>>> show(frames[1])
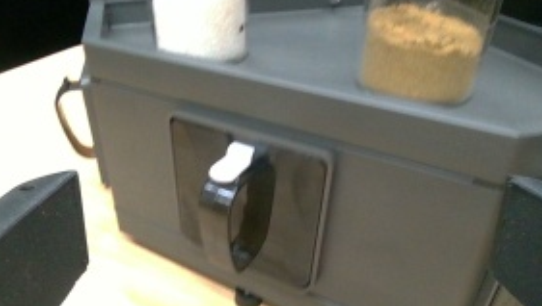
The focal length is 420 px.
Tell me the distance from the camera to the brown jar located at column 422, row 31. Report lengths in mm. 157 millimeters
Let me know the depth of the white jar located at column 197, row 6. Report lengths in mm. 182 millimeters
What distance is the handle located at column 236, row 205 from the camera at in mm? 145 millimeters
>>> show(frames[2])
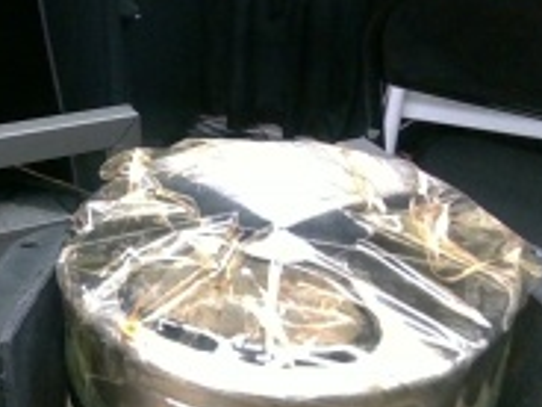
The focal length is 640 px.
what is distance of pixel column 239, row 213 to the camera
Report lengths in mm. 86 millimeters
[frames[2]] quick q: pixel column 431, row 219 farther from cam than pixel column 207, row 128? No
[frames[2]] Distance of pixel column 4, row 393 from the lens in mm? 66 millimeters
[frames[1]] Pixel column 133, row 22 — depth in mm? 250 millimeters
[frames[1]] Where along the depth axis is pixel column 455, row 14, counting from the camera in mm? 154 millimeters
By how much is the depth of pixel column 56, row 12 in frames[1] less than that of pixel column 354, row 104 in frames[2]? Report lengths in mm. 1066 millimeters
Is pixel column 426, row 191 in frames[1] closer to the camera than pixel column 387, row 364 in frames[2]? No
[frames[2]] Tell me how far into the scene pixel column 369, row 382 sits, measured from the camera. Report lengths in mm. 62 millimeters
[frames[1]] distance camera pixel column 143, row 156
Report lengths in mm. 185 millimeters
